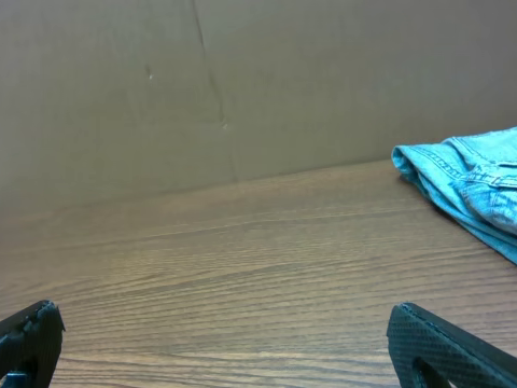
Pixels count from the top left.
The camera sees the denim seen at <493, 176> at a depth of 33.6 centimetres.
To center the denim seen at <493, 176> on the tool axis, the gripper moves 26.1 centimetres to the right and 5.4 centimetres down.
